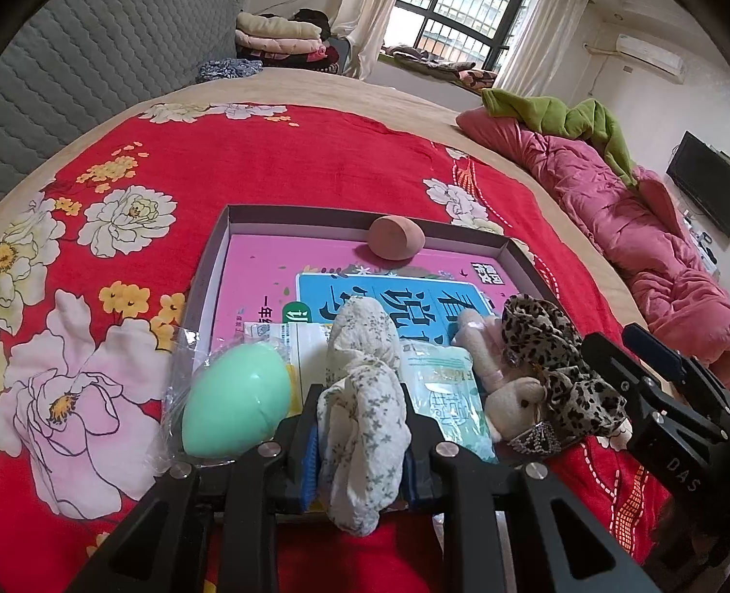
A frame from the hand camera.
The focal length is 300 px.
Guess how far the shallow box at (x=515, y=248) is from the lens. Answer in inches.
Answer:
Roughly 12.0 in.
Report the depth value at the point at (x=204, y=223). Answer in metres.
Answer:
I'd estimate 0.229 m.
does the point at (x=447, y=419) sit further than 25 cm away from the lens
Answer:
No
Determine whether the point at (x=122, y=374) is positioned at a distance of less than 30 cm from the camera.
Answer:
Yes
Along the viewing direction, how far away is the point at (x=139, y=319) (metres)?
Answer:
It's roughly 0.147 m from the lens.
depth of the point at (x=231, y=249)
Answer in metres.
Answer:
The point at (x=231, y=249) sits about 0.222 m away.
